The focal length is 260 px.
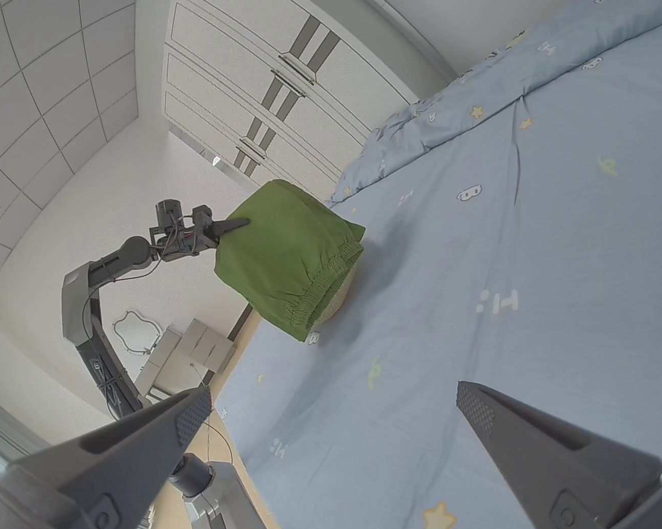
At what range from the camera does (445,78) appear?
1305mm

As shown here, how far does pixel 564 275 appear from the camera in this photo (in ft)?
0.732

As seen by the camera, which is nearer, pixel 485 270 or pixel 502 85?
pixel 485 270

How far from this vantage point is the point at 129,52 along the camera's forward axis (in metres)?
1.825

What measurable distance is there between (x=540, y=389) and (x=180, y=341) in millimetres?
3105

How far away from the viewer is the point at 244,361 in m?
0.871

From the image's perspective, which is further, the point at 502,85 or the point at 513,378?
the point at 502,85

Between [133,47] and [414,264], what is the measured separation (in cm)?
343.2

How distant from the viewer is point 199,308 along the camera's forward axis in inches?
117.75

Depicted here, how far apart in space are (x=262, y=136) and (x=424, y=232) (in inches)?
64.22

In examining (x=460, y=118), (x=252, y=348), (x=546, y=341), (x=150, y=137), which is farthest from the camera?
(x=150, y=137)

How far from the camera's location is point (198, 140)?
2.030m

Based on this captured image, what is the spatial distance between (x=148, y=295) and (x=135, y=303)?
0.187 metres

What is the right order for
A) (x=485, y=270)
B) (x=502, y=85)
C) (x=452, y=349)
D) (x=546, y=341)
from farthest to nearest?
(x=502, y=85)
(x=485, y=270)
(x=452, y=349)
(x=546, y=341)

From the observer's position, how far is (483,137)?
0.512 m

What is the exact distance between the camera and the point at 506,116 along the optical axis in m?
0.478

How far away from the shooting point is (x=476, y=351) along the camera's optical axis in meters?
0.264

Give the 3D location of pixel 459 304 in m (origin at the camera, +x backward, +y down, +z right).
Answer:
(-0.324, 0.053, 0.168)

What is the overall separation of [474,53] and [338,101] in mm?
850

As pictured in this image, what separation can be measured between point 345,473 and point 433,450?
129mm

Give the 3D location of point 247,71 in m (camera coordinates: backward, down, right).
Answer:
(-1.282, -1.131, -0.488)

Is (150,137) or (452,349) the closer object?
(452,349)

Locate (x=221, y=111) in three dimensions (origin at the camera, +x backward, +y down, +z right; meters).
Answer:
(-1.635, -1.098, -0.786)
